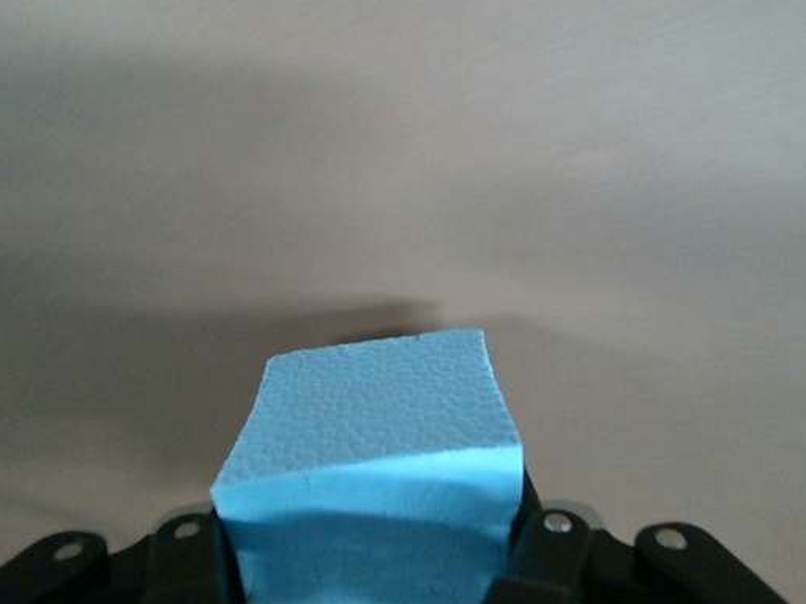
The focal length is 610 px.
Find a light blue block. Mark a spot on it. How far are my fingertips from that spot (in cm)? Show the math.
Where the fingertips would meet: at (388, 467), depth ≈ 16.4 cm
Light blue block: at (366, 491), depth ≈ 11.3 cm
Forward = object depth − fingertip depth = 11.3 − 16.4 = -5.1 cm
Right of the fingertips ≈ -0.1 cm
Down from the fingertips ≈ -1.4 cm
Straight-line distance = √(forward² + right² + down²) = √((-5.1)² + (-0.1)² + (-1.4)²) = 5.3 cm
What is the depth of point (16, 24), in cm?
17.0
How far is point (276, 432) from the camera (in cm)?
12.6
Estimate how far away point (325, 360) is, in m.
0.16
